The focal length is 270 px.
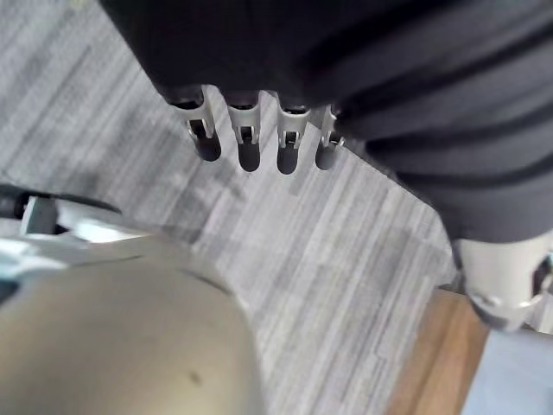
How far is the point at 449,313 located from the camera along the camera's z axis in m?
0.753

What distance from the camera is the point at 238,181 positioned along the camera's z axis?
1.989ft

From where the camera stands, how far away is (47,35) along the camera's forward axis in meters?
0.479

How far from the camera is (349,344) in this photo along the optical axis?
0.718 metres

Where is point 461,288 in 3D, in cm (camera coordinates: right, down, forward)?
(50.8, 18.6, 76.1)

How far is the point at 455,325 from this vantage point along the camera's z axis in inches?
28.49

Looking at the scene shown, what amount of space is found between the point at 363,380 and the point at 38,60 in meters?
1.016

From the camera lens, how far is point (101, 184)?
51.4cm

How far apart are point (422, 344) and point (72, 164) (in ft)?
3.139

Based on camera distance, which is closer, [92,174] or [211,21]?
[211,21]

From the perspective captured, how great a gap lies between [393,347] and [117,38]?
0.986 metres

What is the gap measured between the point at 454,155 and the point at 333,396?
2.647 ft

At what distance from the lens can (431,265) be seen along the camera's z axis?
0.795 meters

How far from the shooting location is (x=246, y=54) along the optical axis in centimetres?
7.0

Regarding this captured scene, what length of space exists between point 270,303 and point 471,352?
51.0 cm

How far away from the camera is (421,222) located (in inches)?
30.64

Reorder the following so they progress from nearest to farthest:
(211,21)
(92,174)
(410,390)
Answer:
(211,21), (92,174), (410,390)

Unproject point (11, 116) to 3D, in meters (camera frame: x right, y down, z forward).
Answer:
(-0.476, -0.187, 0.464)

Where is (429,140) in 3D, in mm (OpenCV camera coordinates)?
(35, -20, 64)

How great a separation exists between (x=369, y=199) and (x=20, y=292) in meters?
0.689

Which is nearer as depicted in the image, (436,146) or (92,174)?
(436,146)

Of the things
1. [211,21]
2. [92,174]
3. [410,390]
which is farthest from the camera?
[410,390]
